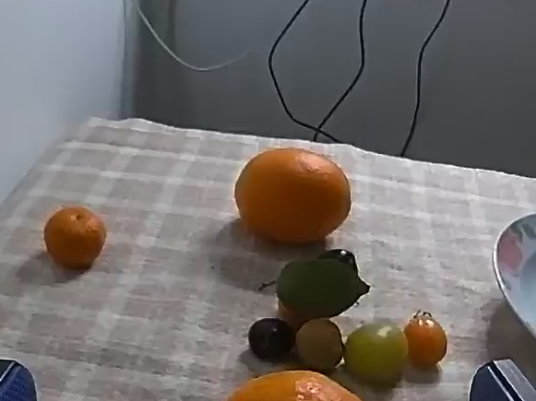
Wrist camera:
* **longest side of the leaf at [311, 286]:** 5.0 cm
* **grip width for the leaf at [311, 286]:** 3.3 cm
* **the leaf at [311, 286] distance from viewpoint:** 30.0 cm
